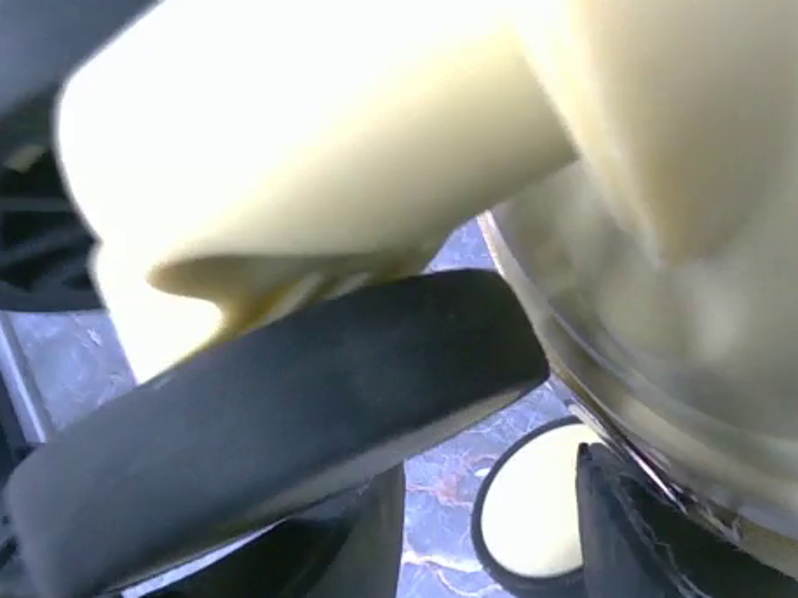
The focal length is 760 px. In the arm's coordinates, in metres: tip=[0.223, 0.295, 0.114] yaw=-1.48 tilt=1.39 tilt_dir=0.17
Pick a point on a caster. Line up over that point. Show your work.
Caster: pixel (525, 513)
Going straight down, the gripper lands at: (626, 570)
Error right in the image: about -0.013 m
Error up in the image: about 0.005 m
Image right, in the arm's axes = (cos(yaw), sin(yaw)) = (cos(-1.48), sin(-1.48)) = (0.091, -0.996)
Image up, in the arm's axes = (-sin(yaw), cos(yaw)) = (0.996, 0.091)
Move = error right * image right + error up * image up = -0.013 * (0.091, -0.996) + 0.005 * (0.996, 0.091) = (0.004, 0.013) m
Target = tip + move = (0.223, 0.295) + (0.004, 0.013) = (0.227, 0.308) m
Distance to move = sqrt(0.004^2 + 0.013^2) = 0.014 m
Lined up before moving (within 0.02 m)? 0.014 < 0.02, so yes
